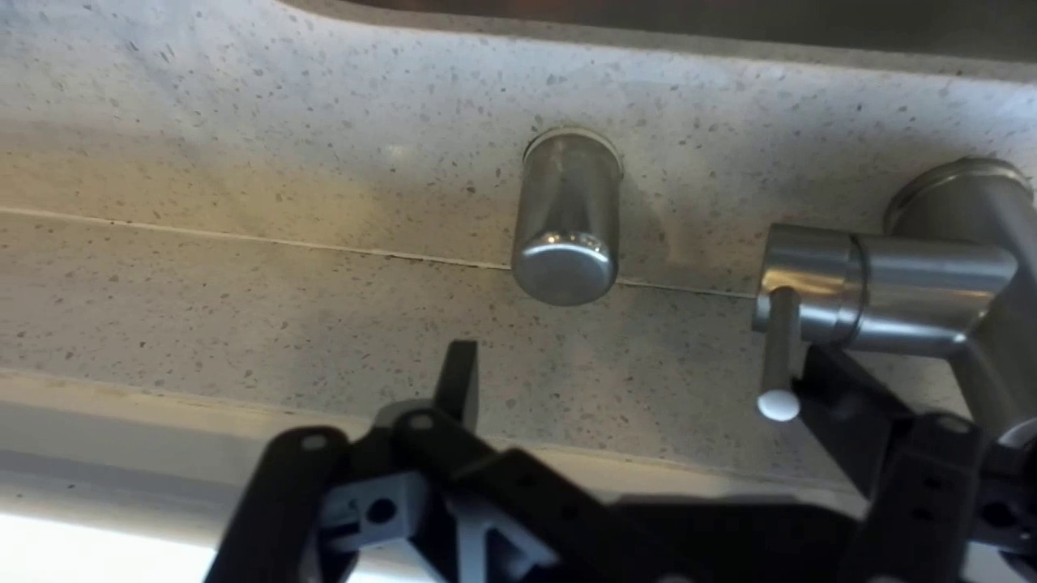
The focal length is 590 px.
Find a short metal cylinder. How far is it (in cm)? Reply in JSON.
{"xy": [567, 225], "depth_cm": 22.3}
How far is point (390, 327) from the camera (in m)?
0.296
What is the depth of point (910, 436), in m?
0.111
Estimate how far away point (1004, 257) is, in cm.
20.6
